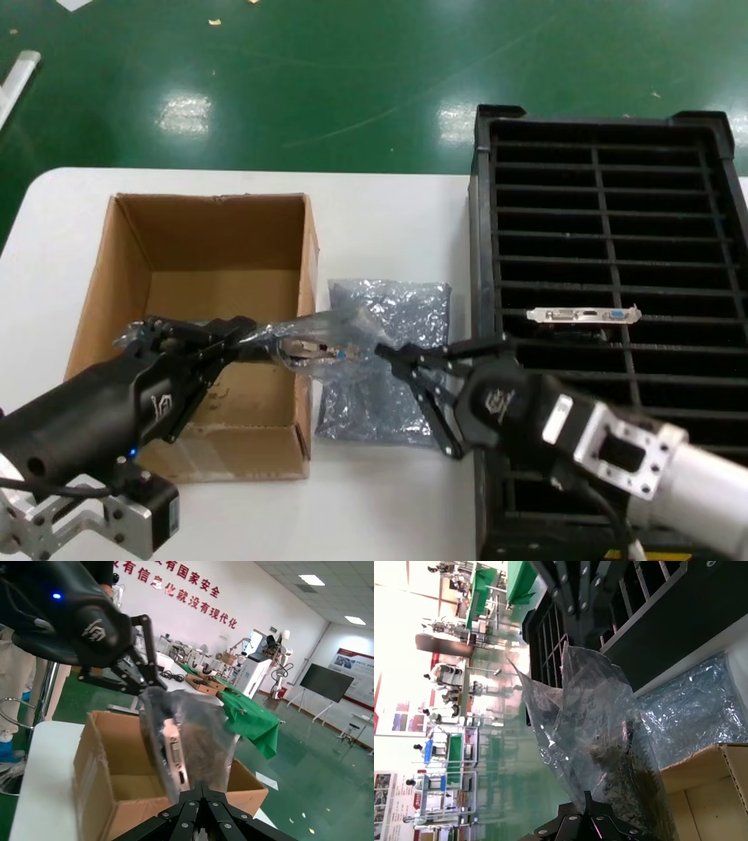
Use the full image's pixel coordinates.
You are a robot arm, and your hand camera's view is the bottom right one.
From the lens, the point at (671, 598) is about 32.6cm away.
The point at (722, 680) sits 39.4cm from the camera.
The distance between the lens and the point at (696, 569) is 29.0cm.
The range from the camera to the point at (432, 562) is 675.9cm.
